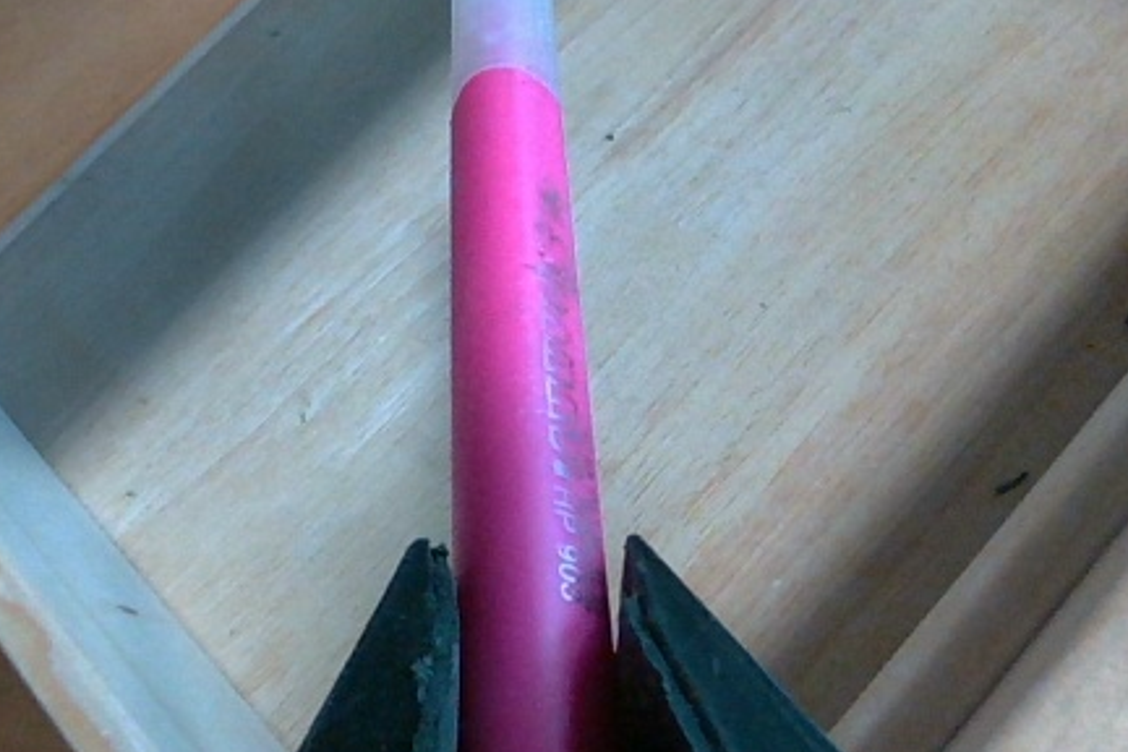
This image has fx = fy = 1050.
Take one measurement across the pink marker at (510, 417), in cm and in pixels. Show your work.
Real size ≈ 1.5 cm
Edges: (452, 418), (588, 416)
Size in the image = √((588 − 452)² + (418 − 416)²) = 136 px
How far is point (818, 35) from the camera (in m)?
0.277
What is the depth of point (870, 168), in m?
0.256
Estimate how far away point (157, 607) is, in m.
0.250
